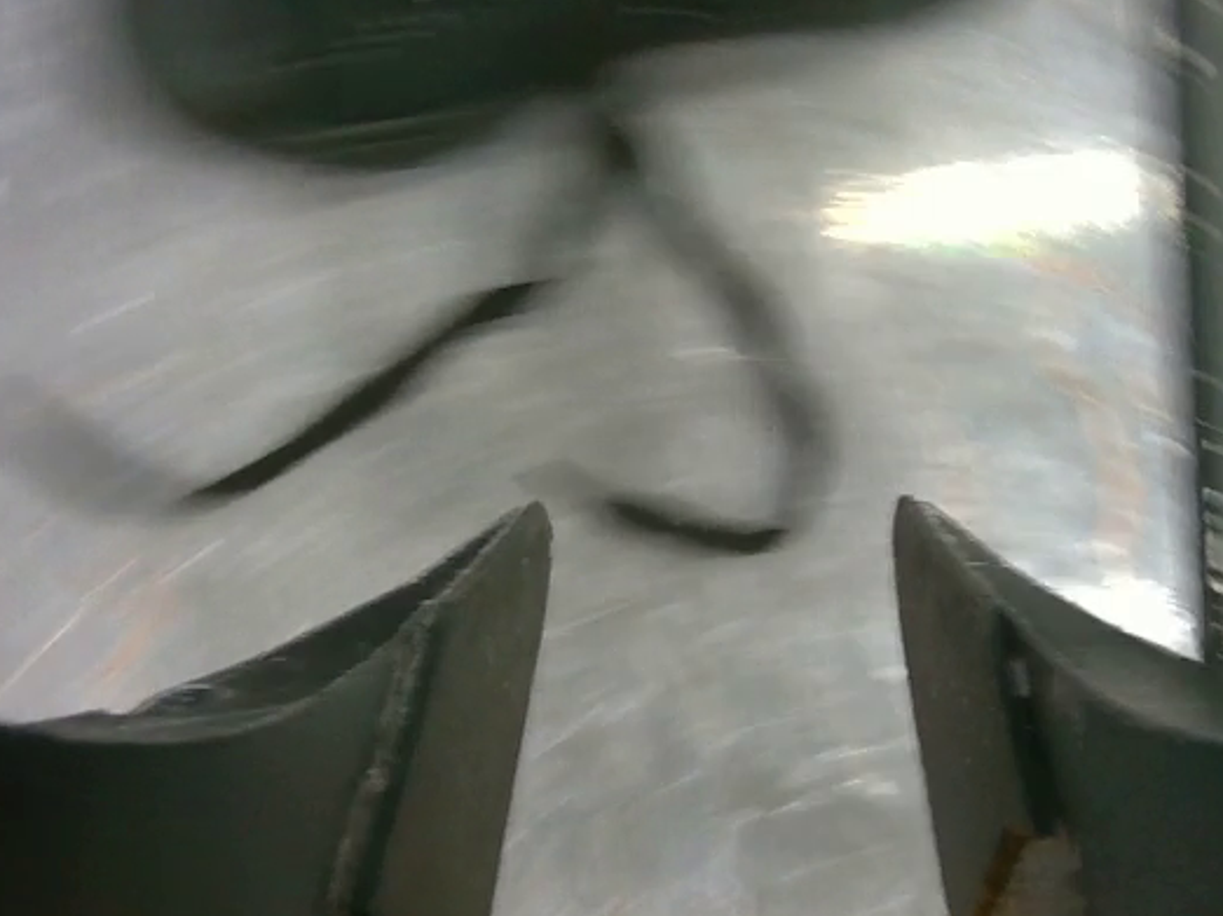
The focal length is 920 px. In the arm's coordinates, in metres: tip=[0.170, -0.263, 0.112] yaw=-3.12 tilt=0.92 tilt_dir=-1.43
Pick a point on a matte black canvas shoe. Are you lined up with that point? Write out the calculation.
Matte black canvas shoe: pixel (333, 3)
Spot straight below the gripper: (784, 489)
Gap right in the picture ≈ -0.100 m
Gap up in the picture ≈ 0.117 m
Picture right, in the arm's axes = (cos(yaw), sin(yaw)) = (cos(-3.12), sin(-3.12)) = (-1.000, -0.022)
Picture up, in the arm's axes = (-sin(yaw), cos(yaw)) = (0.022, -1.000)
Move = gap right × picture right + gap up × picture up = -0.100 × (-1.000, -0.022) + 0.117 × (0.022, -1.000) = (0.103, -0.115) m
Goal = tip + move = (0.170, -0.263) + (0.103, -0.115) = (0.273, -0.378) m
Length of the move = √(0.103² + (-0.115)²) = 0.154 m
Lined up (within 0.02 m)? 0.154 ≥ 0.02, so no
